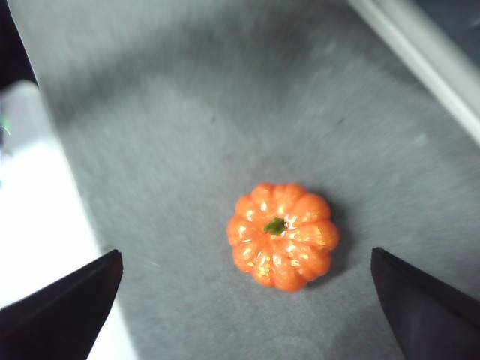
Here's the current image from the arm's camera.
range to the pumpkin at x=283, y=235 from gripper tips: 12.3 centimetres.
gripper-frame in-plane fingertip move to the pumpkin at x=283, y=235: Right by 2.6 centimetres / down by 5.4 centimetres.
